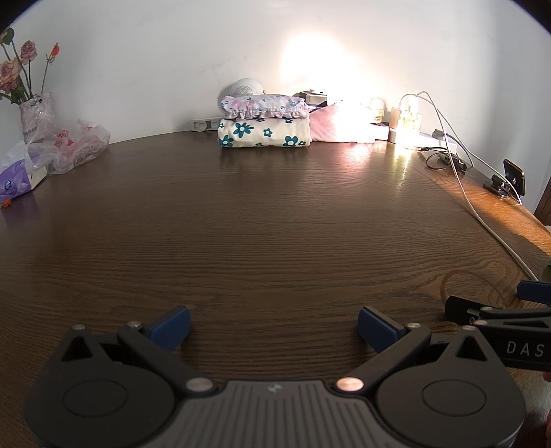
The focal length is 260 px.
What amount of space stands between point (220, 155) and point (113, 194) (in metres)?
0.188

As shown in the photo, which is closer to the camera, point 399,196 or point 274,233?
point 274,233

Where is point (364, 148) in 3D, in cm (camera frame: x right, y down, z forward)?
(17.5, -20.6, 47.0)

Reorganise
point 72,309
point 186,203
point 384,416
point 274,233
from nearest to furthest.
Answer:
point 384,416 → point 72,309 → point 274,233 → point 186,203

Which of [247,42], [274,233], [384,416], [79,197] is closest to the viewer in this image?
[384,416]

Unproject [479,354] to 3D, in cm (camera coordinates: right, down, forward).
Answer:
(6.7, 3.5, 6.0)

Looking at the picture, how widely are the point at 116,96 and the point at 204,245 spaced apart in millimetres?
664

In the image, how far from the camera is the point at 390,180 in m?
0.344

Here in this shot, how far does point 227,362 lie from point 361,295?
0.101 meters

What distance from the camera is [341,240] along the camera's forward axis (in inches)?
8.80

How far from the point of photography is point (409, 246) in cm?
21.8

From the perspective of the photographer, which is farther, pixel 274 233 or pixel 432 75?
pixel 432 75

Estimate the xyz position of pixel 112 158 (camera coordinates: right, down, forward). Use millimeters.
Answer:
(-366, -202, 455)

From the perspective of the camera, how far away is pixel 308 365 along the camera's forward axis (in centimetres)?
13.2

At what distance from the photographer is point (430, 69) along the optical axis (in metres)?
0.489

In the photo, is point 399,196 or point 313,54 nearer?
point 399,196

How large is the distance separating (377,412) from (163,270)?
185 mm

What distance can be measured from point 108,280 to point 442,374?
22.3cm

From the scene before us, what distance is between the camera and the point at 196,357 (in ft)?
0.438

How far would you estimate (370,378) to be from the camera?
60 mm

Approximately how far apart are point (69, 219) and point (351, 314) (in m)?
0.352

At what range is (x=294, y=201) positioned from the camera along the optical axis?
0.911 ft

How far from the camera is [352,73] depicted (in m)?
0.528
